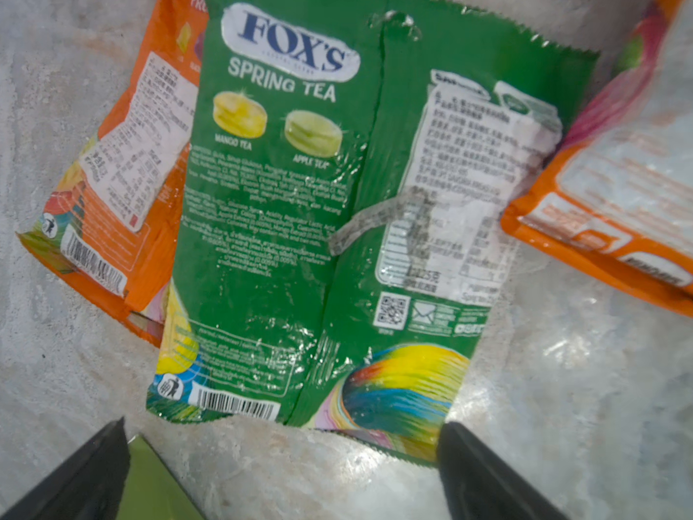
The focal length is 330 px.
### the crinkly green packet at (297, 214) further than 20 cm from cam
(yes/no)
no

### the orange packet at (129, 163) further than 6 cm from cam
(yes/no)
yes

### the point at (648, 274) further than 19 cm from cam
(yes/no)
no

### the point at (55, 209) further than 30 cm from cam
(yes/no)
no

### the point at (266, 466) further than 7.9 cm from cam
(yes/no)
yes

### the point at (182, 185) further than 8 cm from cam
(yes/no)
yes

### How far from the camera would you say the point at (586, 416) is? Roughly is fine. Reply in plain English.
The depth is 17 cm.

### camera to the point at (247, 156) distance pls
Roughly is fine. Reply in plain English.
The point at (247, 156) sits about 10 cm away.

